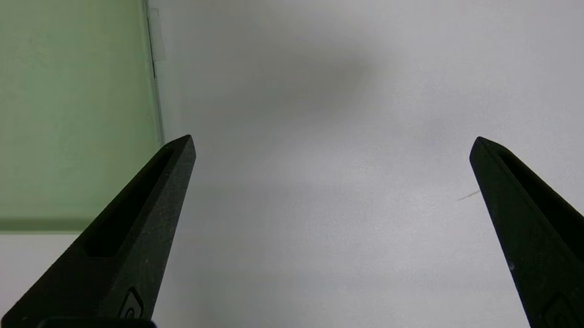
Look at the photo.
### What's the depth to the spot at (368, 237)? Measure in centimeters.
24.1 centimetres.

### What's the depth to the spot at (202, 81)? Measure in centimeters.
22.8 centimetres.

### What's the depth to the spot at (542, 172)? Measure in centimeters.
22.2 centimetres.

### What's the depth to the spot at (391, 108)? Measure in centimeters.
22.1 centimetres.

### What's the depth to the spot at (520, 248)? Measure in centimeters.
8.6 centimetres.

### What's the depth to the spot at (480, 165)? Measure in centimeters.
10.9 centimetres.

